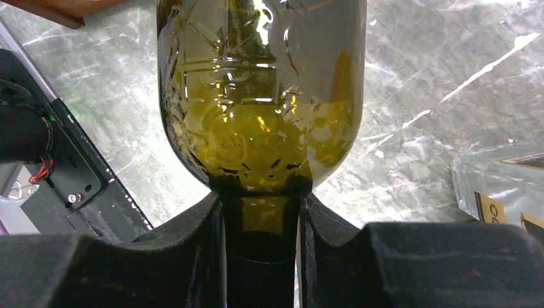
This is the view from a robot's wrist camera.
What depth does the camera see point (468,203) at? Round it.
~25 cm.

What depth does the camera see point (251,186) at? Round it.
~10 cm.

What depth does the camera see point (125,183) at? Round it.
~32 cm.

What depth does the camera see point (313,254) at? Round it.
~8 cm.

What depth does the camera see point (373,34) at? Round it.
~27 cm.

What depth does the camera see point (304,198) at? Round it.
~11 cm.

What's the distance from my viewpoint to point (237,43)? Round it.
~9 cm.

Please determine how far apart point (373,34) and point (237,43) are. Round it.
~23 cm.

